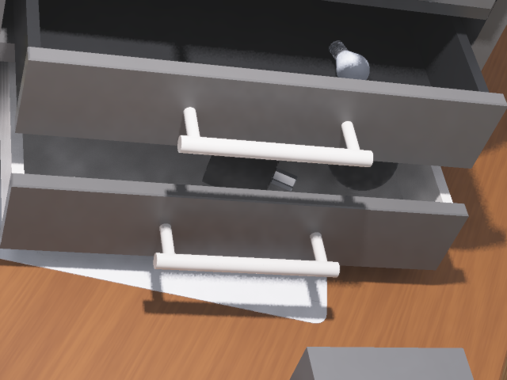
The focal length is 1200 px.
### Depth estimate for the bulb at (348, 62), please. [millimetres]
It's roughly 875 mm from the lens.

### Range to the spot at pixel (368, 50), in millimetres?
928 mm, roughly.

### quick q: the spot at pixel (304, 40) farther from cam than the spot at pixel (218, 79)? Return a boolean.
True

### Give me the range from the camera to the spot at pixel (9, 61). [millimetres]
I'd estimate 842 mm.

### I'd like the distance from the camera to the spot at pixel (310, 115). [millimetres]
That's 801 mm.

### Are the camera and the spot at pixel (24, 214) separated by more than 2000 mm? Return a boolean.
False

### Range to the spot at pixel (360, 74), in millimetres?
Around 876 mm.

